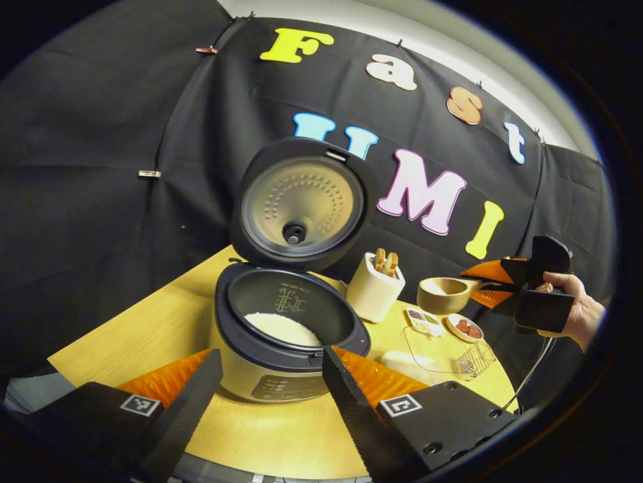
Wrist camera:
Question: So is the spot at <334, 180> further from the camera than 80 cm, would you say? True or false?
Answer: false

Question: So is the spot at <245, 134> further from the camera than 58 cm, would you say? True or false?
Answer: true

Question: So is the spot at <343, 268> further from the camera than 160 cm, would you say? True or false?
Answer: false

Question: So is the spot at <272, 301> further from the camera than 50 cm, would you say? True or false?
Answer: false

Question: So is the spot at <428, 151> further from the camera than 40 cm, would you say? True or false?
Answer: true

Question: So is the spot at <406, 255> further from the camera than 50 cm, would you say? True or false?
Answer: true

